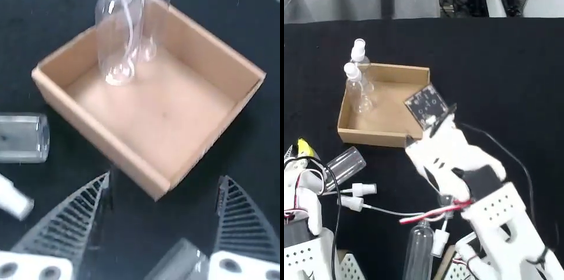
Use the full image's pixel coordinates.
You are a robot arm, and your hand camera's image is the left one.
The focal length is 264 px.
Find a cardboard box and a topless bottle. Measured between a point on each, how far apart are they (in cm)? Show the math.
Cardboard box: pixel (97, 137), depth ≈ 22.8 cm
Topless bottle: pixel (0, 137), depth ≈ 22.8 cm
Offset across the image ≈ 8.2 cm
Depth offset = 22.8 - 22.8 = 0.0 cm
Straight-line distance = √(offset across the image² + depth offset²) = √(8.2² + 0.0²) = 8.2 cm
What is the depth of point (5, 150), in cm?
23.4
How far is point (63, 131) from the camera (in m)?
0.260
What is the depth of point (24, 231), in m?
0.228
